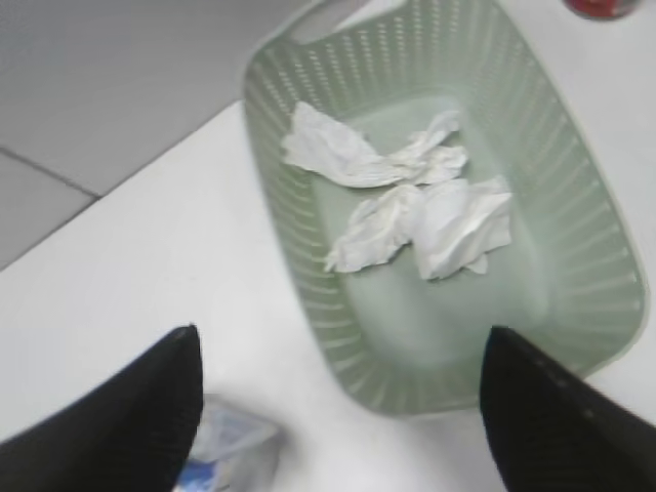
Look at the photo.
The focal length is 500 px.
### Checking: how far is the point at <186, 410> from my camera right now?
Options: 109mm | 378mm | 203mm | 58mm
109mm

### Checking: how far is the basket seen at <574, 256> from my camera right now?
Options: 283mm | 446mm
283mm

### Check: the point at <223, 161> nearer than 200mm to camera?
Options: No | Yes
No

### Range to the point at <317, 365>?
Options: 80mm | 159mm | 316mm
316mm

### Determine whether the point at <472, 438> or the point at <33, 336> is closer to the camera.
Options: the point at <472, 438> | the point at <33, 336>
the point at <472, 438>

### what depth is the point at <298, 349> at
Options: 647mm | 1308mm | 158mm | 320mm
320mm

### What is the Euclidean distance between the basket seen at <574, 256> and the point at <472, 438>?
Options: 80mm | 178mm | 53mm | 119mm
119mm

